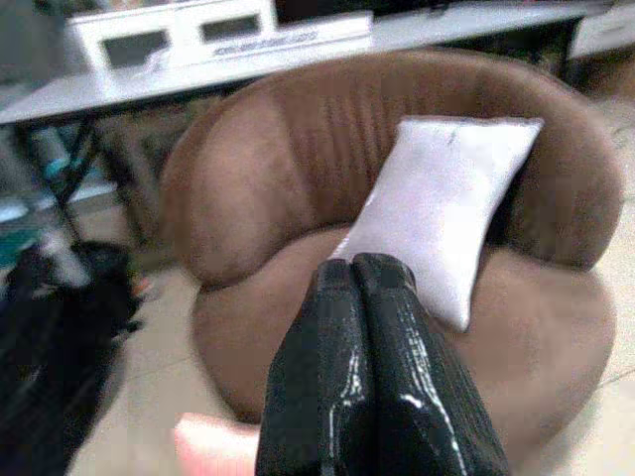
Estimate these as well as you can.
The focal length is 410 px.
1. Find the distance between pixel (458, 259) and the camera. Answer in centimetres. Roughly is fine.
66
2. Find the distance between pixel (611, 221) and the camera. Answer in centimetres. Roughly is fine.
73
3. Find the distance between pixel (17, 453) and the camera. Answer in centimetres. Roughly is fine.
84
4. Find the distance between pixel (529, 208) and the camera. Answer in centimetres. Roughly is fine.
79
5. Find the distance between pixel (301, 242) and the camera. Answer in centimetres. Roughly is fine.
96
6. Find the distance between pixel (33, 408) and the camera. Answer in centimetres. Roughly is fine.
88
